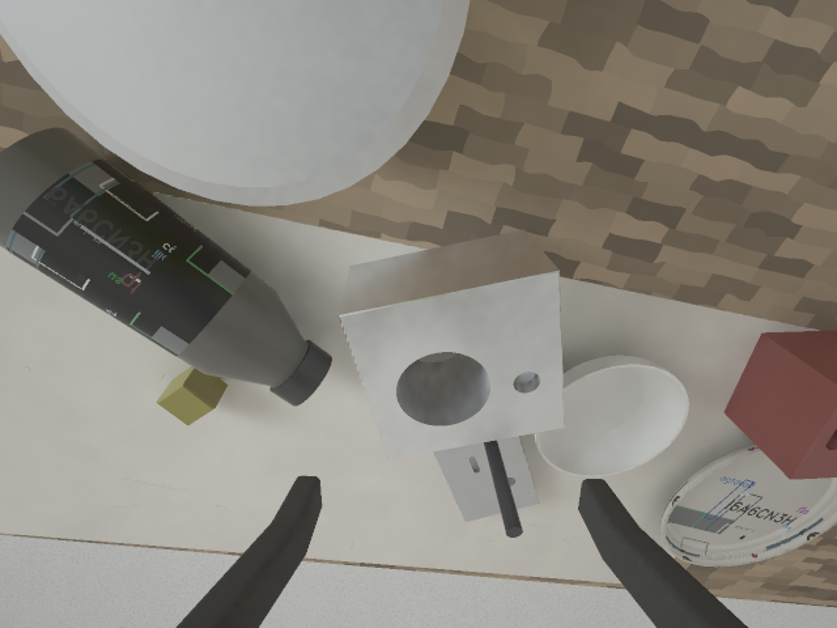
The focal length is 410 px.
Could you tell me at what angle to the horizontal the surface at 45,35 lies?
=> 0°
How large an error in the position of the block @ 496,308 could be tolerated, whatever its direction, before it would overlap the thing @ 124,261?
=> 1.7 centimeters
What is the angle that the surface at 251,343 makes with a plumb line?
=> 52°
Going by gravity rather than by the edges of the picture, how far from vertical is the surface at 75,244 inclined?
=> 73°
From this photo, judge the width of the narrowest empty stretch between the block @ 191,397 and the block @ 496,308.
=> 8.6 centimeters
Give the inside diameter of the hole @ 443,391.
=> 4.1 centimeters
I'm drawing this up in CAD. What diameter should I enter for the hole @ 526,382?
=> 1.2 centimeters
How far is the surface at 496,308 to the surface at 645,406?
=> 15.2 centimeters
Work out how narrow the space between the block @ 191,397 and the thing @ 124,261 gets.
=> 2.5 centimeters
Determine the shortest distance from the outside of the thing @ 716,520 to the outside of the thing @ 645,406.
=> 5.7 centimeters
